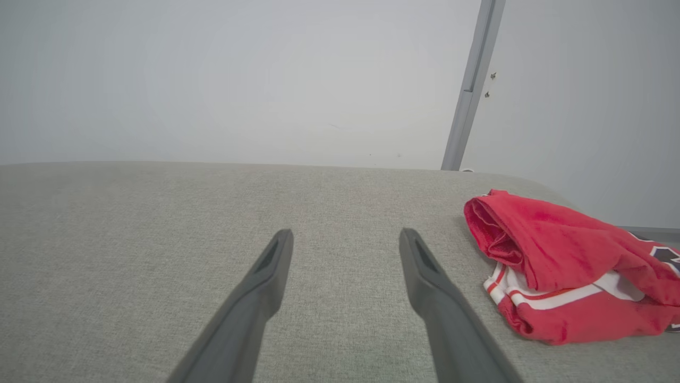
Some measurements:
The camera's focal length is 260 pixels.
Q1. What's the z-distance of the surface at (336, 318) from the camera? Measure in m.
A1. 0.202

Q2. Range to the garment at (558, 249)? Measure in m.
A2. 0.211

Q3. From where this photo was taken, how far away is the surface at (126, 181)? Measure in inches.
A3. 14.8

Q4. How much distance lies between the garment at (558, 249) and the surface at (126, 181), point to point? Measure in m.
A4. 0.528

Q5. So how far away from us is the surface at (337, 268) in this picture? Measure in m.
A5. 0.239

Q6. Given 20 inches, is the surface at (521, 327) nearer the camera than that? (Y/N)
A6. Y

